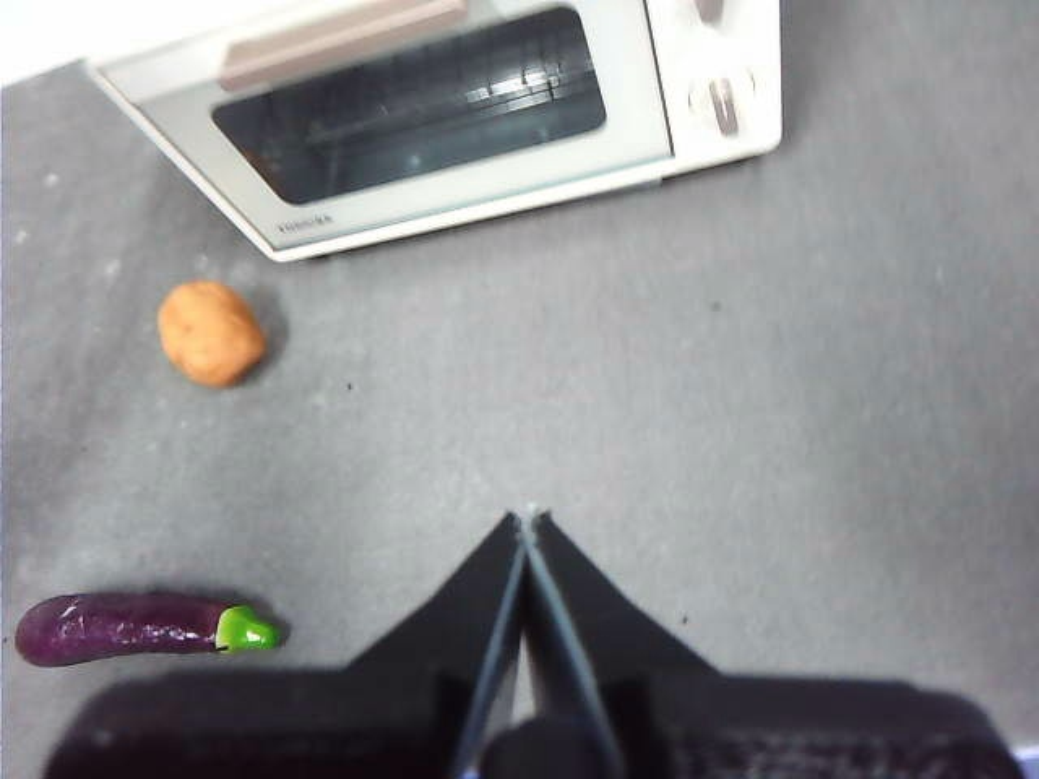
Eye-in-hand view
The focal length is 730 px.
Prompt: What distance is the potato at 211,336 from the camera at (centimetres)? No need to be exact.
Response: ~48 centimetres

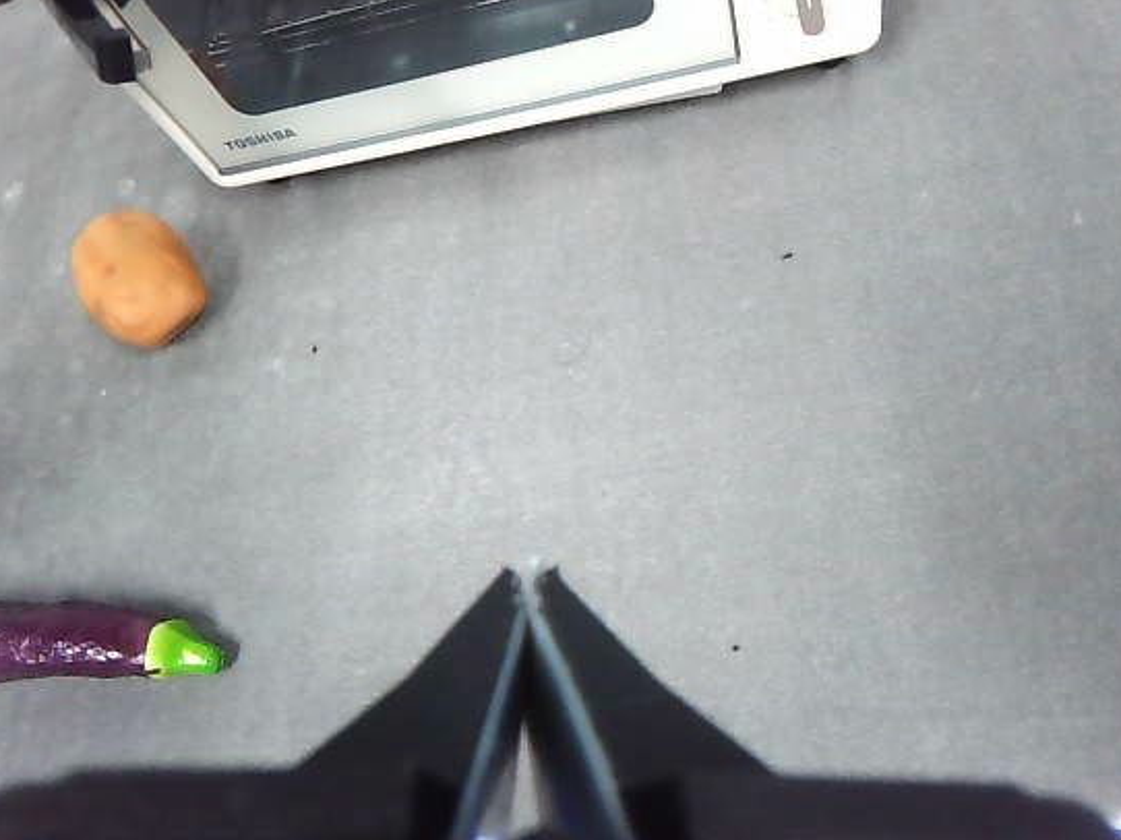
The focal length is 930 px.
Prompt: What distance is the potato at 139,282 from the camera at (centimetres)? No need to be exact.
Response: ~48 centimetres

